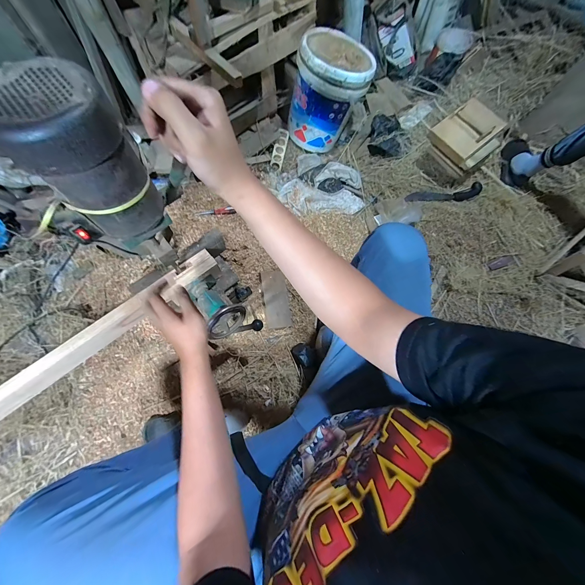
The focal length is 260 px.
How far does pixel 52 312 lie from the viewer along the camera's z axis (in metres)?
0.882

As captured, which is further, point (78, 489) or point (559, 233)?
point (559, 233)

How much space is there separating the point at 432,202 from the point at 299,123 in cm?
70.0

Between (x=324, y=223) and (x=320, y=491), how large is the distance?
38.35 inches

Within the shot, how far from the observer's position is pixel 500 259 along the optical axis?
1085 millimetres

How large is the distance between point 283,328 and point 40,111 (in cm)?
75.0

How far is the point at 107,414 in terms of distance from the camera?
80.8 cm

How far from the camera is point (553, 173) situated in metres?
1.237

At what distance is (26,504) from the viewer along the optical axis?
1.270 feet

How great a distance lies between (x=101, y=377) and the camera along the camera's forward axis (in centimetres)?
82.3

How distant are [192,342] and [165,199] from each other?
345 millimetres

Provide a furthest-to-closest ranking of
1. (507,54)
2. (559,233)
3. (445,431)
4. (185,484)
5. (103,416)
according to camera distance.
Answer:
(507,54), (559,233), (103,416), (185,484), (445,431)

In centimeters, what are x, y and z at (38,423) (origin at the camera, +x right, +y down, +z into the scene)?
(-73.7, 38.2, 75.6)

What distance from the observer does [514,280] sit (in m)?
1.053

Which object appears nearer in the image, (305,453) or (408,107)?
(305,453)

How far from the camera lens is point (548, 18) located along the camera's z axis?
1.364 metres

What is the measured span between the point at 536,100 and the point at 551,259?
818 millimetres

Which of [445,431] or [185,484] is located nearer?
[445,431]

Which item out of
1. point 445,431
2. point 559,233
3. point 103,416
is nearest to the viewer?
point 445,431

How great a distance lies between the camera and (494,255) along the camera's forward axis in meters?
1.106

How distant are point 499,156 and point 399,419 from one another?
1514mm

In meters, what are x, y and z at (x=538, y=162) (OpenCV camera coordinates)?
(1.005, -0.530, 1.063)

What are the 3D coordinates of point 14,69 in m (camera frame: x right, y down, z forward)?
(-0.325, -0.261, 0.304)
